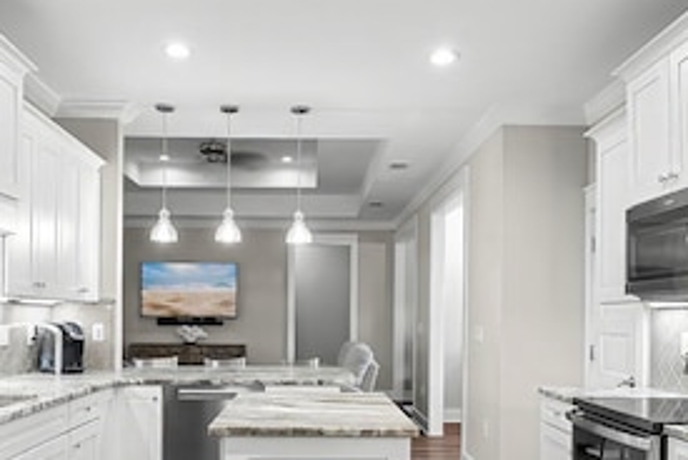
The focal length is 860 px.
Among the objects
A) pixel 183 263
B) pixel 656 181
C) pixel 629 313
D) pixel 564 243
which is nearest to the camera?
pixel 656 181

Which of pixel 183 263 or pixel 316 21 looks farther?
pixel 183 263

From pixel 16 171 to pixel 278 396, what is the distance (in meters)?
1.55

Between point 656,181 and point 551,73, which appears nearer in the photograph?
point 656,181

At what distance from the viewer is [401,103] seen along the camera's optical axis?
564 centimetres

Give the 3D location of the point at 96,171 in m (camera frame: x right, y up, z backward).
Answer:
(-1.56, 0.36, -5.45)

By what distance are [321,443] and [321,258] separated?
8.34m

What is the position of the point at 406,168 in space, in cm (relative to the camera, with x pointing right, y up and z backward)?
(55, 53, -779)

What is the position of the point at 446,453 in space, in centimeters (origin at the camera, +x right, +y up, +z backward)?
(92, -202, -763)

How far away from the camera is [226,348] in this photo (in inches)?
413

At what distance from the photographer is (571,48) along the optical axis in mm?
4555

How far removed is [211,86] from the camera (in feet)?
17.0

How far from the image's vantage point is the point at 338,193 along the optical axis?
10184 mm

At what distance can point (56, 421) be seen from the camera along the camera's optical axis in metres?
3.75

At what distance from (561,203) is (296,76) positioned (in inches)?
79.5

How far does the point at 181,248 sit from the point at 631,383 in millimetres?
7033

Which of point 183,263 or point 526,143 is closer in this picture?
point 526,143

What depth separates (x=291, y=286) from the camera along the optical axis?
10.7 meters

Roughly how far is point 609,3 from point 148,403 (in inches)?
128

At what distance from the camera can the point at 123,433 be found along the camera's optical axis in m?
4.92

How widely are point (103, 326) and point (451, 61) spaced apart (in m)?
2.72

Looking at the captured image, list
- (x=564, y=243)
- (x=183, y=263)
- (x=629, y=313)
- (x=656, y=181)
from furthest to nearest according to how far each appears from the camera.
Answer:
(x=183, y=263)
(x=564, y=243)
(x=629, y=313)
(x=656, y=181)

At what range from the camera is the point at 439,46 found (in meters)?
4.48
